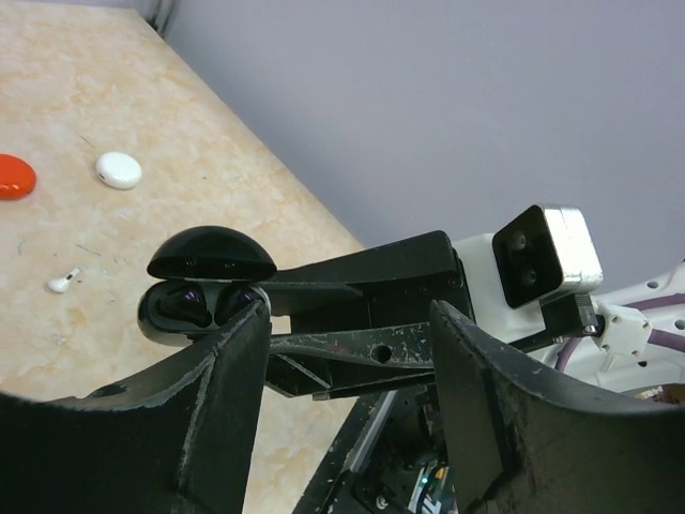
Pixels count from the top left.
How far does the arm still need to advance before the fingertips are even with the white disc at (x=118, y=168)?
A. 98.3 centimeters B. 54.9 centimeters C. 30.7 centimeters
C. 30.7 centimeters

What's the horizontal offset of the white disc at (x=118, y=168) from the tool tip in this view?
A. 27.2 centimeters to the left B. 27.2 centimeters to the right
A. 27.2 centimeters to the left

